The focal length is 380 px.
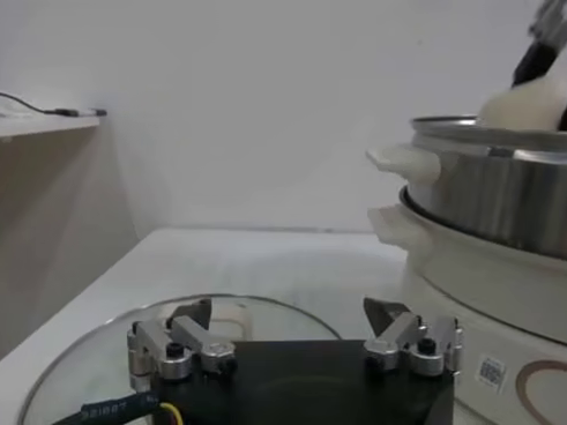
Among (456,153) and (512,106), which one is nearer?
(456,153)

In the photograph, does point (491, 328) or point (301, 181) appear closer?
point (491, 328)

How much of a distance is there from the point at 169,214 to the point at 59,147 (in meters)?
0.24

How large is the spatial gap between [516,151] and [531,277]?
0.08 metres

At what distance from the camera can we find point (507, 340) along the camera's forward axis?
261mm

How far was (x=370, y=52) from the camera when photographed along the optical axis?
2.028 ft

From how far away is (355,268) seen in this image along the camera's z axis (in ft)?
1.84

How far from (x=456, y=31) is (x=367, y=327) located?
0.48 m

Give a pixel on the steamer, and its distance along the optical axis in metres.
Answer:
(526, 196), 0.233 metres

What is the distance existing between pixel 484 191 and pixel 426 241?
0.07 m

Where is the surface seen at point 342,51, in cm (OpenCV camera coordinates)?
(9.5, -26.1, 62.1)

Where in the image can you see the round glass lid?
(81, 375)

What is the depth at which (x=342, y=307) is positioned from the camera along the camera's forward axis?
1.490 ft

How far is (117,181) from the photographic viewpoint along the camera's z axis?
704 mm

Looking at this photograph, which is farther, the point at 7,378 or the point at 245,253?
the point at 245,253

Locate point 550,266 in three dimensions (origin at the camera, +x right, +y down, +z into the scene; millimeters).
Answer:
(158, 32, 229)

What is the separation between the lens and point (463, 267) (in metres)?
0.28

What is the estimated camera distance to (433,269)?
1.023ft

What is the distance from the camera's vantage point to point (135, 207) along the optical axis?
0.72 meters
